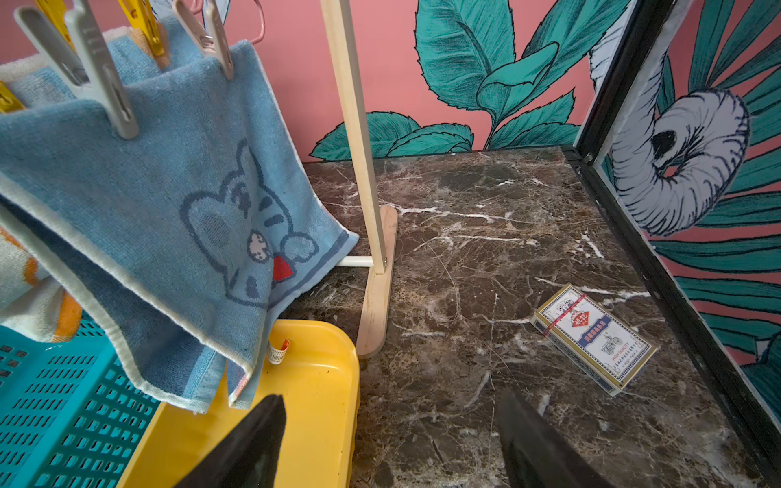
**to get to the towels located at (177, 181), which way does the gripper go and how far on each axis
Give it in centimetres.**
Left: 14.9 cm, then up: 4.3 cm, then forward: 12.9 cm

